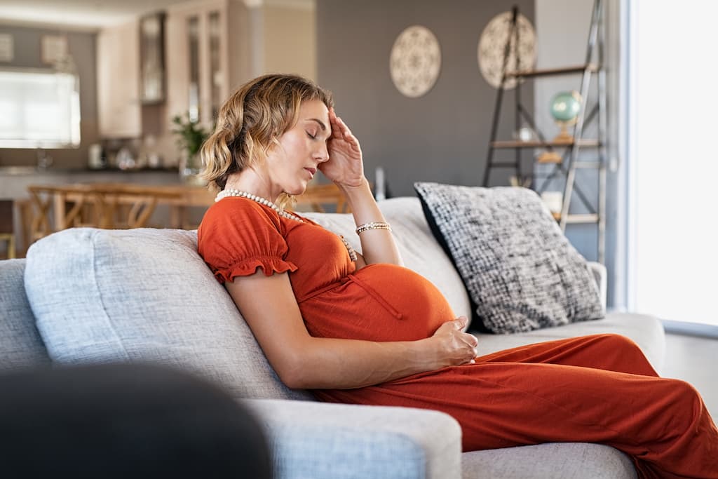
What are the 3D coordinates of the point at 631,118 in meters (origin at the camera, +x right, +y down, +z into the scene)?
(1.81, -0.80, 5.28)

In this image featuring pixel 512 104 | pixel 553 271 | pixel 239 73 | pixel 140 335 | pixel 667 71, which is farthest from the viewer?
pixel 239 73

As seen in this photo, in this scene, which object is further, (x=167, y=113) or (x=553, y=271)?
(x=167, y=113)

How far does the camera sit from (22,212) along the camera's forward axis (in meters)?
7.12

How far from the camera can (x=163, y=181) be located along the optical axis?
852 cm

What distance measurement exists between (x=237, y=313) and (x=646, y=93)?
4503 millimetres

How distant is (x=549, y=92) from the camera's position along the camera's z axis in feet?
18.7

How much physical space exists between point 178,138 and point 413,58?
3817mm

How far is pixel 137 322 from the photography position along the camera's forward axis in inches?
48.9

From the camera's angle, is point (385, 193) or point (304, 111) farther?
point (385, 193)

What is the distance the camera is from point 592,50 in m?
5.43

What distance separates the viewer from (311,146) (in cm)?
168

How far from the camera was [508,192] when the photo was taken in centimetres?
283

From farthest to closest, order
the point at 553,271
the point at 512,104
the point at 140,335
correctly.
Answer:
the point at 512,104, the point at 553,271, the point at 140,335

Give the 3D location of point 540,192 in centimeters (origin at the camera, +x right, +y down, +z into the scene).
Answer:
(128, -33, 561)

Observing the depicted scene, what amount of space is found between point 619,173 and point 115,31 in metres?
7.23

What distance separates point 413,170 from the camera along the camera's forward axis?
712cm

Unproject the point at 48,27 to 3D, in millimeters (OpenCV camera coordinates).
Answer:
(-3958, -2695, 10125)

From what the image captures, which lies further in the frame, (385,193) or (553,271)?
(385,193)

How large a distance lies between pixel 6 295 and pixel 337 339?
1.79 feet

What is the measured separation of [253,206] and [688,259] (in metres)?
4.20

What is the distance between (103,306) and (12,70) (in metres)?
9.80

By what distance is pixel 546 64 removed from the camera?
5.63 m
